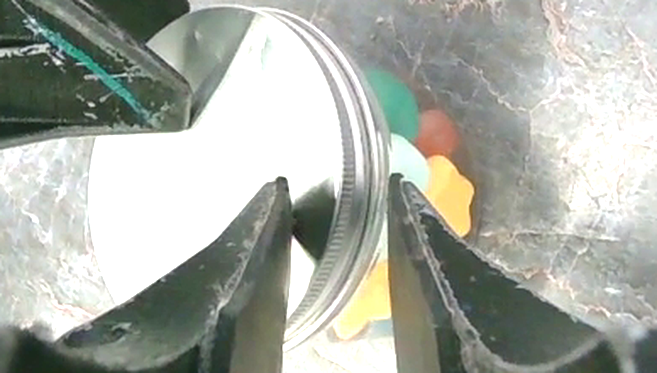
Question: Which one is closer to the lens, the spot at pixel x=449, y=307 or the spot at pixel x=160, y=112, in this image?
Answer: spot at pixel x=449, y=307

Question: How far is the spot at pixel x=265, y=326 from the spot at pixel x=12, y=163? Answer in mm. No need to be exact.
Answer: 283

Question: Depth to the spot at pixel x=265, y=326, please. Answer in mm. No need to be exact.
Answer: 101

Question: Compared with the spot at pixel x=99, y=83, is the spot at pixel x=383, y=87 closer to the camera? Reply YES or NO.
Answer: NO

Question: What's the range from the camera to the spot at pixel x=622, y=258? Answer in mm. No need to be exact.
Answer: 179

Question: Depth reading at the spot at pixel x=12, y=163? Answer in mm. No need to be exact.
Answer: 345

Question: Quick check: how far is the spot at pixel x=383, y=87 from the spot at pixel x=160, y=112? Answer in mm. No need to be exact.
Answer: 71

